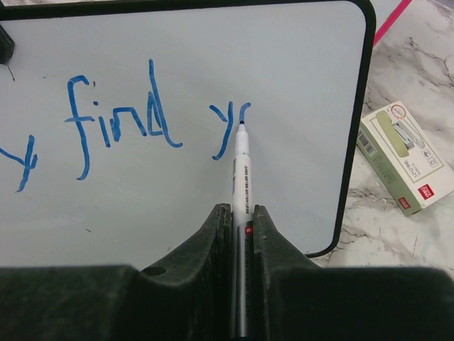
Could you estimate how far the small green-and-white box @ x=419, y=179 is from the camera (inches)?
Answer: 12.0
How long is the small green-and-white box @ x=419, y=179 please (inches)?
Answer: 4.3
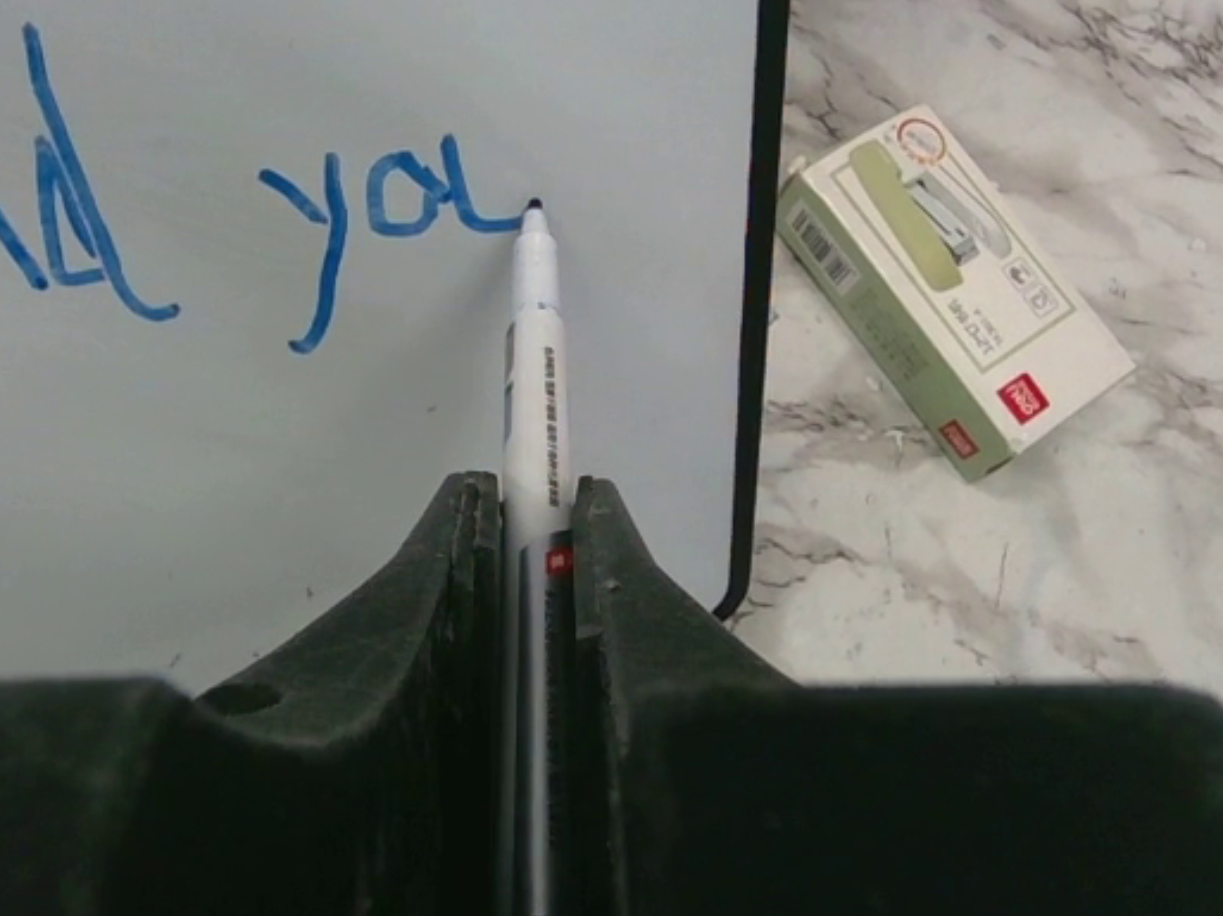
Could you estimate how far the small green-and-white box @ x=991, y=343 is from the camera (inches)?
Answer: 12.4
